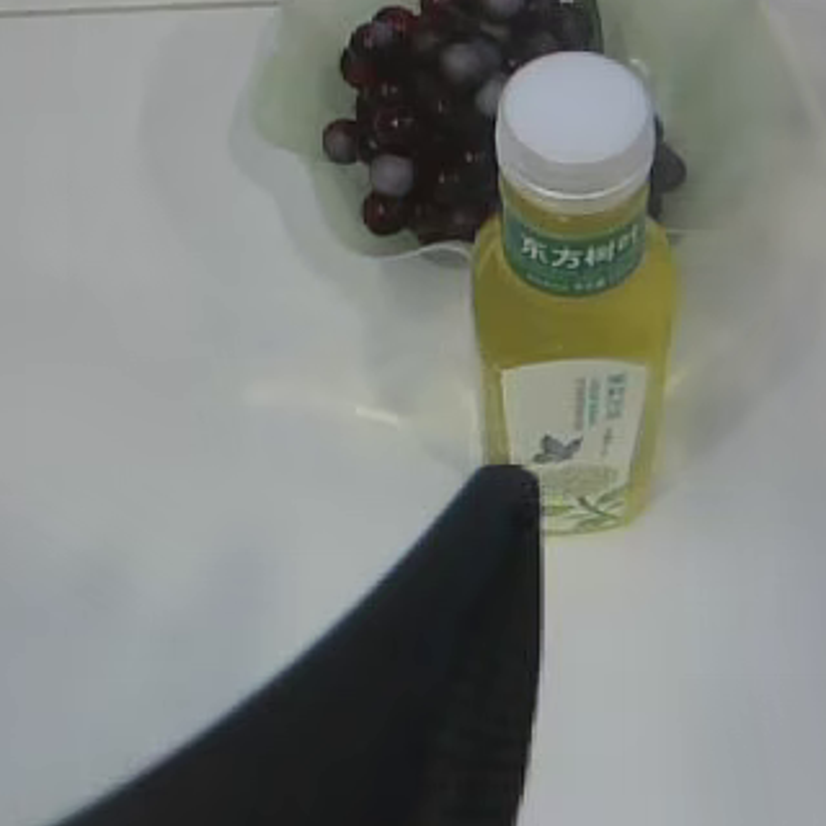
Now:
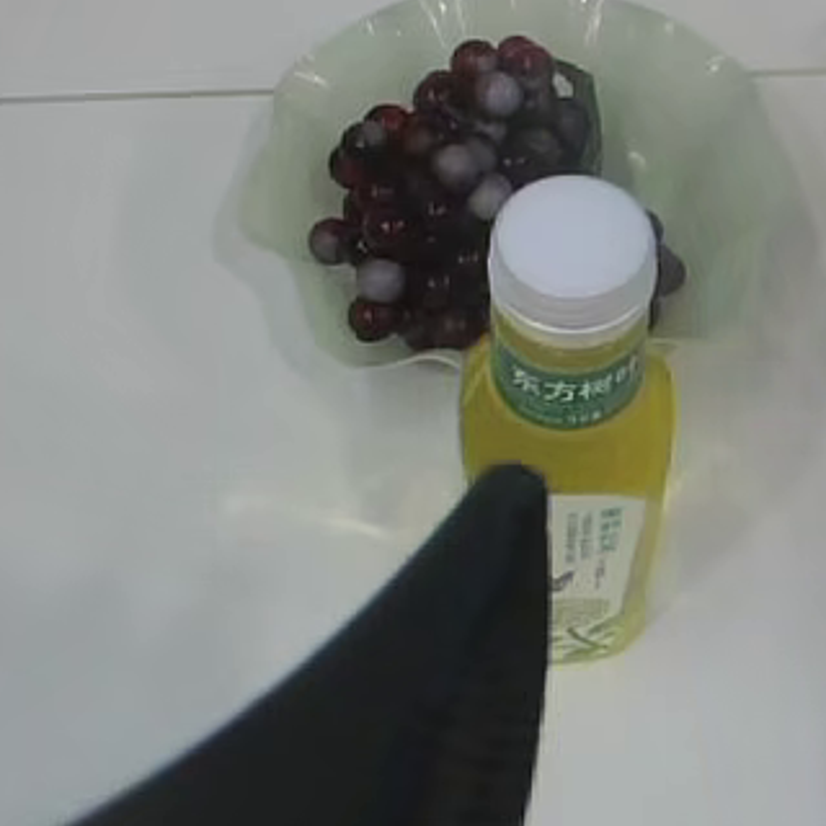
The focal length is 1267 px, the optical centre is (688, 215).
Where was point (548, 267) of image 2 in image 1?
[552, 134]
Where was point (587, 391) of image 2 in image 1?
[591, 257]
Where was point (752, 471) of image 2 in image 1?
[751, 356]
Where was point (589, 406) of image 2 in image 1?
[594, 273]
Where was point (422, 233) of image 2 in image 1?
[431, 130]
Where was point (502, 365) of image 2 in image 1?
[511, 235]
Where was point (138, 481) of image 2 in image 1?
[165, 370]
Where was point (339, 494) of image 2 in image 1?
[358, 381]
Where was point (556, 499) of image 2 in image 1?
[563, 366]
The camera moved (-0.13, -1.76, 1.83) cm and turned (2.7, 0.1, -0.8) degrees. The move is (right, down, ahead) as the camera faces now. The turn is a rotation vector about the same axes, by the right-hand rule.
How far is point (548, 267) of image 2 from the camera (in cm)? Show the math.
Match in image 1: (552, 134)
Lens distortion: small
With the camera's turn undone = (552, 134) rotated by (-2.7, -0.1, 0.8) degrees = (551, 192)
Disparity in y = 192 - 267 = -75 px
Pixels from centre = 192 - 215 = -23 px
Depth = (focal length * move down - pixels from centre * move ahead) / disparity = (1267 * (-1.76) - (-23) * 1.83) / (-75) = (-2229.92 - (-42.09)) / (-75) = -2187.83 / (-75) = 29.2 cm
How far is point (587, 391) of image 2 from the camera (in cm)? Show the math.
Match in image 1: (591, 257)
Lens distortion: small
With the camera's turn undone = (591, 257) rotated by (-2.7, -0.1, 0.8) degrees = (588, 316)
Disparity in y = 316 - 391 = -75 px
Pixels from centre = 316 - 215 = 101 px
Depth = (focal length * move down - pixels from centre * move ahead) / disparity = (1267 * (-1.76) - 101 * 1.83) / (-75) = (-2229.92 - 184.83) / (-75) = -2414.75 / (-75) = 32.2 cm
